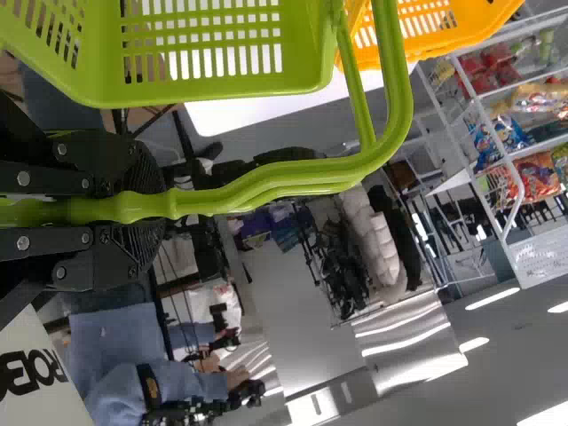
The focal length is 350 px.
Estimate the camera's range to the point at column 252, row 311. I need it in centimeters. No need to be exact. 373 cm.
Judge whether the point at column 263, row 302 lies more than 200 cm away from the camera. Yes.
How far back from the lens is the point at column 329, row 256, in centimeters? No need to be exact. 326 cm.
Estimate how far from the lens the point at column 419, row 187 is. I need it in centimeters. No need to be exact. 376 cm.
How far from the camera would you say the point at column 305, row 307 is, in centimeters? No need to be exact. 481 cm.
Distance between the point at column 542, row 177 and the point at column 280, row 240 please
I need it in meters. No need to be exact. 3.15 m.
